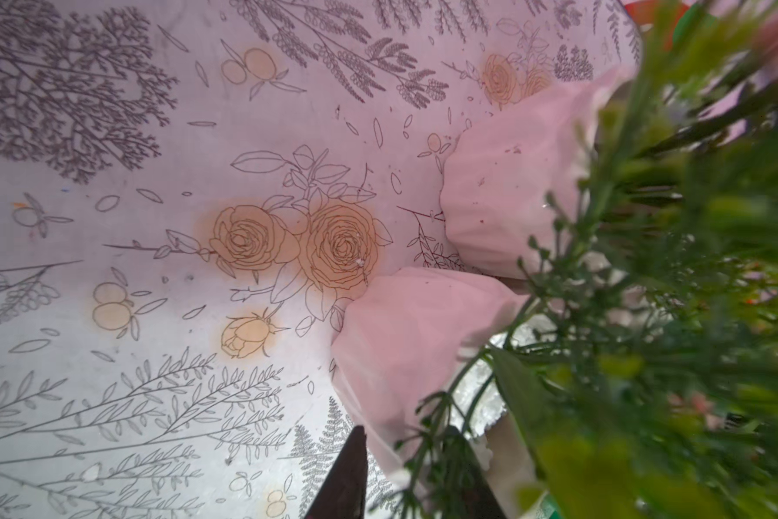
In which lateral direction, left or right, does the leaf-print table cover at 227,144 sit relative to the gripper?

Left.

Along the line the hand is pointing, how far ahead of the fingertips does the leaf-print table cover at 227,144 lie?

Approximately 6.3 cm.

Should the gripper go up or down in the onboard camera view so it's aimed squarely at the leaf-print table cover at 227,144?

Up.

